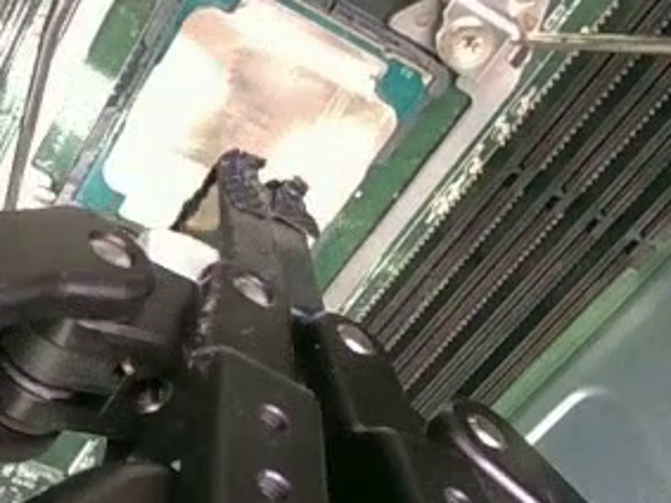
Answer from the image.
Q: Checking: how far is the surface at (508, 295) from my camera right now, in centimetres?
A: Depth: 20.2 centimetres.
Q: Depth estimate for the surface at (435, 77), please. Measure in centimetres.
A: The depth is 17.2 centimetres.
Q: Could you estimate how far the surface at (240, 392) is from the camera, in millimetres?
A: 92 millimetres from the camera.
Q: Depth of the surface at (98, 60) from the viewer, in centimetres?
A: 16.4 centimetres, roughly.
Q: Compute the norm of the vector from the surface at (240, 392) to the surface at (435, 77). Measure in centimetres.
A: About 9.5 centimetres.
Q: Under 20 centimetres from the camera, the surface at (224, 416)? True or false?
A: True
